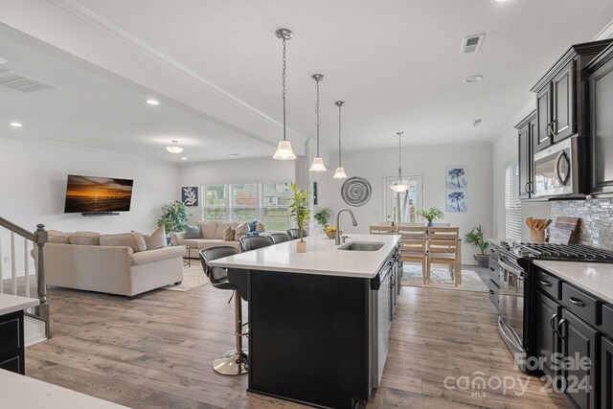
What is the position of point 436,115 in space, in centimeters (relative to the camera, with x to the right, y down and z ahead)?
(200, -137, 495)

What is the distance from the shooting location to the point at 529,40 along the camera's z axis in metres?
2.71

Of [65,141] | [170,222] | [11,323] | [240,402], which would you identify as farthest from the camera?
[170,222]

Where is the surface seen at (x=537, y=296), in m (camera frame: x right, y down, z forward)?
(1.75, 0.70, 2.43)

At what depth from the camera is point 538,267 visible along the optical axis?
2.40m

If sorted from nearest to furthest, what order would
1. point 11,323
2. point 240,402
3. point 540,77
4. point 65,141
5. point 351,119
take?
1. point 11,323
2. point 240,402
3. point 540,77
4. point 351,119
5. point 65,141

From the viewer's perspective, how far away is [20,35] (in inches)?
77.3

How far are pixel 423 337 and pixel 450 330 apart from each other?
38cm

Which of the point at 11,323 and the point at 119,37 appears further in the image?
the point at 119,37

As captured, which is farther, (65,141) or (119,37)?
(65,141)

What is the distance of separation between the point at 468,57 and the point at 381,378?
292cm

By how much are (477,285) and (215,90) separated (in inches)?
190

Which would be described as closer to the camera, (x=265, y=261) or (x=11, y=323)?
(x=11, y=323)

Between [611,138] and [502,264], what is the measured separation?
1477 mm

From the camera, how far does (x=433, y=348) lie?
2945 mm

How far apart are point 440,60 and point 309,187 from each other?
3.62 metres

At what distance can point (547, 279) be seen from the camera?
223 centimetres

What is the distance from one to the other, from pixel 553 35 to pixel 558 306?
215 centimetres

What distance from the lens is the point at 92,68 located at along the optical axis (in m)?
2.38

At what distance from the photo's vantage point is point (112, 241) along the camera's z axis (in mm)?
4641

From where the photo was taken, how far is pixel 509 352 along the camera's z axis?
2.83 metres

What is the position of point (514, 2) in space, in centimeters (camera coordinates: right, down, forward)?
(141, -137, 218)

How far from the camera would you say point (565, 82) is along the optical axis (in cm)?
246
